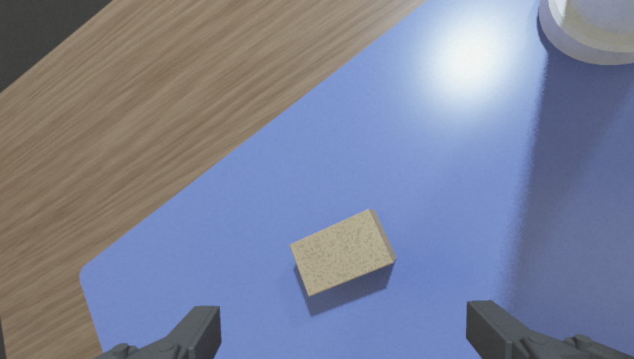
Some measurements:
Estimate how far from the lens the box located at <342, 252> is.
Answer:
0.214 m
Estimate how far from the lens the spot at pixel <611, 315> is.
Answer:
0.194 m
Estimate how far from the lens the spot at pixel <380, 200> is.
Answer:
0.247 m
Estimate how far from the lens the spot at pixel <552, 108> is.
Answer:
0.218 m
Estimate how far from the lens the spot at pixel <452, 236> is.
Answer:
0.227 m
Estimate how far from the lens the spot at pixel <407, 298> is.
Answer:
0.232 m
